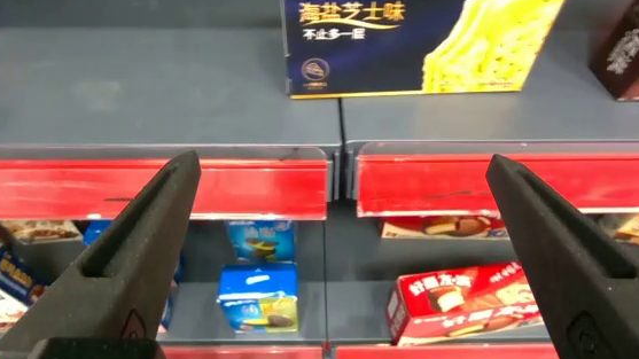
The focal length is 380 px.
d(the dark blue cracker box near (x=258, y=287), the red carton near (x=465, y=302)) (inches):
10.1
the dark blue cracker box near (x=258, y=287) - width (inches):
3.7
camera range to the dark blue cracker box near (x=258, y=287) (inches):
17.8
